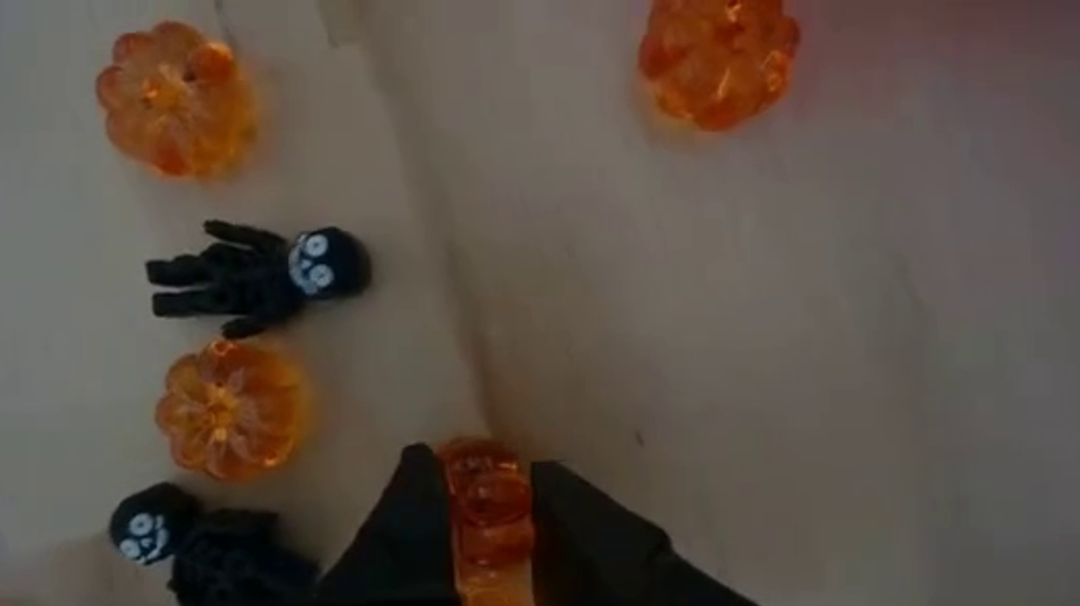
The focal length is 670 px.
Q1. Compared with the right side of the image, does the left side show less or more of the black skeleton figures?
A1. More.

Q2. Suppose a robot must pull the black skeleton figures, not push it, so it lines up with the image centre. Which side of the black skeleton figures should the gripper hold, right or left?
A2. Right.

